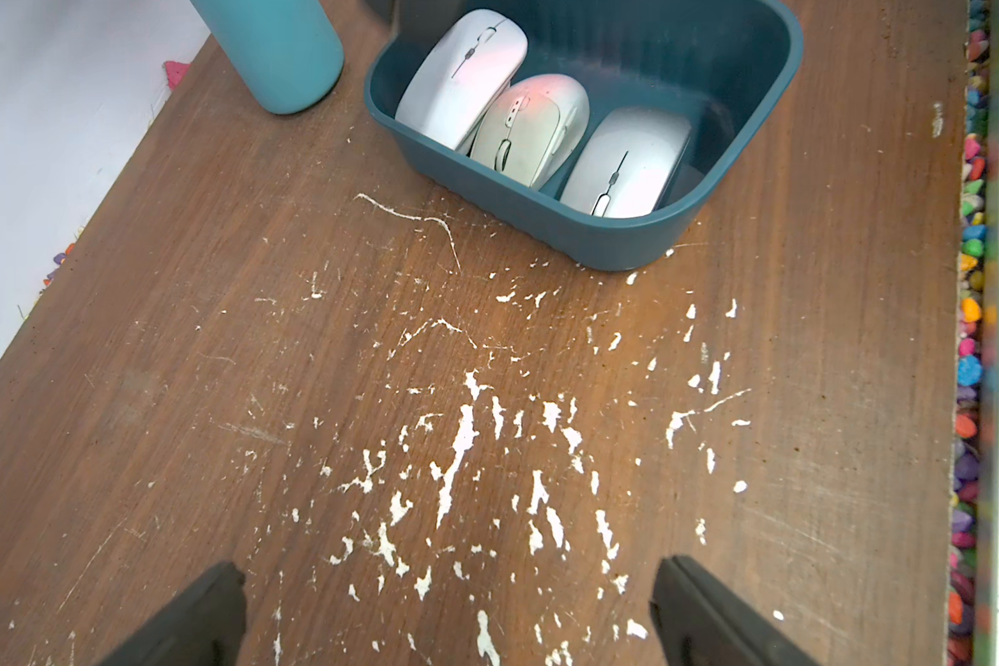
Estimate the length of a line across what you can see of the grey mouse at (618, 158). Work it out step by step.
Actual span ~ 5.5 cm
Edges: (587, 144), (670, 181)
Span in the image = sqrt((670 - 587)**2 + (181 - 144)**2) = 91 px
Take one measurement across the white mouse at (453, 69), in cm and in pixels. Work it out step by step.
Actual span ~ 5.8 cm
Edges: (428, 54), (496, 96)
Span in the image = sqrt((496 - 428)**2 + (96 - 54)**2) = 80 px
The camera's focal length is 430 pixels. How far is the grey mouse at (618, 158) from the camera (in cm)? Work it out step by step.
Distance from the camera = focal length * actual span / span in the image = 430 * 5.5 / 91 = 26.0 cm
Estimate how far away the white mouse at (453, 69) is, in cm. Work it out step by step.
Distance from the camera = focal length * actual span / span in the image = 430 * 5.8 / 80 = 31.2 cm
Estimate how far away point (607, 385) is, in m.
0.247
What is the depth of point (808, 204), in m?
0.252
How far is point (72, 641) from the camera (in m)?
0.289
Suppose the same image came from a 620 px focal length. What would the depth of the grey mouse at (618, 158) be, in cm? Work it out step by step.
Distance from the camera = focal length * actual span / span in the image = 620 * 5.5 / 91 = 37.5 cm
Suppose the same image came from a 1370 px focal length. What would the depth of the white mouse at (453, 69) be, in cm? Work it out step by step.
Distance from the camera = focal length * actual span / span in the image = 1370 * 5.8 / 80 = 99.3 cm
